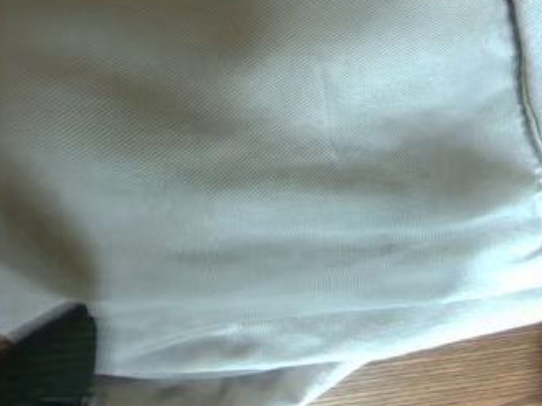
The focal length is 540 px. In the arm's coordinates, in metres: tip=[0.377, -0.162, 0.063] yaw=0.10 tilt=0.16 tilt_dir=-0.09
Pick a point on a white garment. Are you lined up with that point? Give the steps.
White garment: at (248, 94)
Going straight down, the gripper lands at: (285, 150)
Error right in the picture ≈ -0.010 m
Error up in the picture ≈ 0.018 m
Picture right, in the arm's axes = (cos(yaw), sin(yaw)) = (cos(0.10), sin(0.10)) = (0.995, 0.100)
Picture up, in the arm's axes = (-sin(yaw), cos(yaw)) = (-0.100, 0.995)
Move = error right × picture right + error up × picture up = -0.010 × (0.995, 0.100) + 0.018 × (-0.100, 0.995) = (-0.012, 0.017) m
New position = tip + move = (0.377, -0.162) + (-0.012, 0.017) = (0.365, -0.145) m
Distance to move = √((-0.012)² + 0.017²) = 0.021 m
Lined up (within 0.02 m)? 0.021 ≥ 0.02, so no
